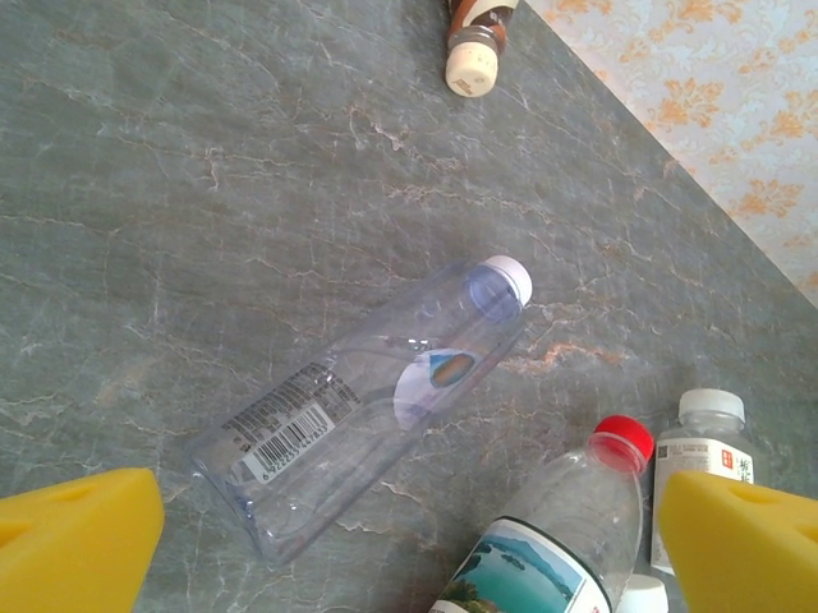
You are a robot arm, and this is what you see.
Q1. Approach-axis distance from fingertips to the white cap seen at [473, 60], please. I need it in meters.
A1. 0.276 meters

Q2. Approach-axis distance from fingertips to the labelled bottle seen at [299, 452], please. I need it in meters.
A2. 0.058 meters

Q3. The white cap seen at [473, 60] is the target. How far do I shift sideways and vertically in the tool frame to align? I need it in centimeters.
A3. Right 3.8 centimeters, up 7.5 centimeters

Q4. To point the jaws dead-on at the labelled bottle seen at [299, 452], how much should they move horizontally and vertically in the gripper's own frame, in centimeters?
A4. Left 3.6 centimeters, down 4.3 centimeters

